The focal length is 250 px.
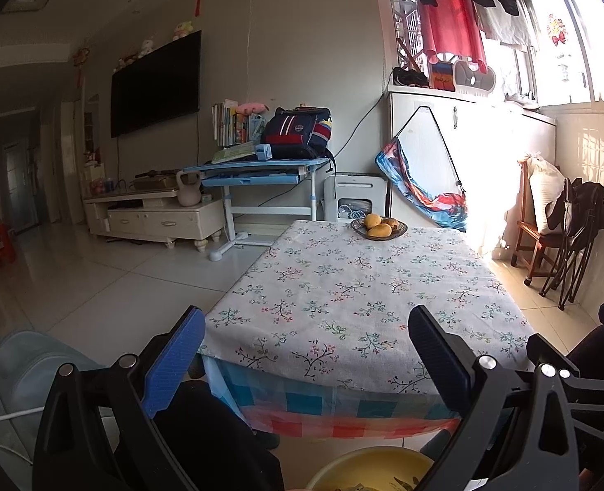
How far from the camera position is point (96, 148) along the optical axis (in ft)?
6.650

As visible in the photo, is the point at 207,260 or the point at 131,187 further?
the point at 131,187

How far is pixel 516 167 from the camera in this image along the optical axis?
104.9cm

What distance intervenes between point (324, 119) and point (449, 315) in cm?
117.8

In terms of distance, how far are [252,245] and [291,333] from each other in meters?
1.450

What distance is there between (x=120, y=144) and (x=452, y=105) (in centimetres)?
281.2

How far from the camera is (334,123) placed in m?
1.467

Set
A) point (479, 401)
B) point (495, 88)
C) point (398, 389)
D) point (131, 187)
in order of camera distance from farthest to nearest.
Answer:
1. point (131, 187)
2. point (495, 88)
3. point (398, 389)
4. point (479, 401)

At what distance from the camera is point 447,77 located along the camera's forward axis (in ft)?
4.062

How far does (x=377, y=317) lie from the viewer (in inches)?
13.29

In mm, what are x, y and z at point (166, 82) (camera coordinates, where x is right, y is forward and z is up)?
(-1101, 1514, 1295)

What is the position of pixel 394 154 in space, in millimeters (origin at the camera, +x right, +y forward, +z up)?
(487, 1210, 475)

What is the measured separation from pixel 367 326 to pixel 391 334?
0.035 metres

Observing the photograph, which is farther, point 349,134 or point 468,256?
point 349,134

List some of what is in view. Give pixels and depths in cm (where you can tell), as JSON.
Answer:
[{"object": "white cabinet", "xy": [463, 134], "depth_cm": 108.5}, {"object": "table", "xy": [348, 282], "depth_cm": 43.1}, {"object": "TV cabinet", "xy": [154, 212], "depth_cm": 160.0}, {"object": "blue desk", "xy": [261, 167]}]

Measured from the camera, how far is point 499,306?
0.307 meters

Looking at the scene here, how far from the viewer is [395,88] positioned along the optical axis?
43.05 inches

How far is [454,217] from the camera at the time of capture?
1214mm
